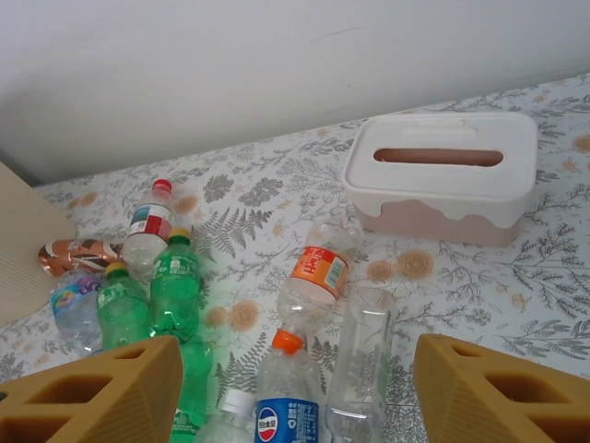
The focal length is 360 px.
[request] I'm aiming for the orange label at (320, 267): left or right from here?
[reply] right
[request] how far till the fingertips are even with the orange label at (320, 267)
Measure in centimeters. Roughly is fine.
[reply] approx. 26 cm
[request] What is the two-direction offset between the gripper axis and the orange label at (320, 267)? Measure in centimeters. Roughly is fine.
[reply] right 3 cm, down 14 cm
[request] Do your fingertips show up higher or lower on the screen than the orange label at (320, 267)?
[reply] lower
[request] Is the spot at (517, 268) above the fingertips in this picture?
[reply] yes
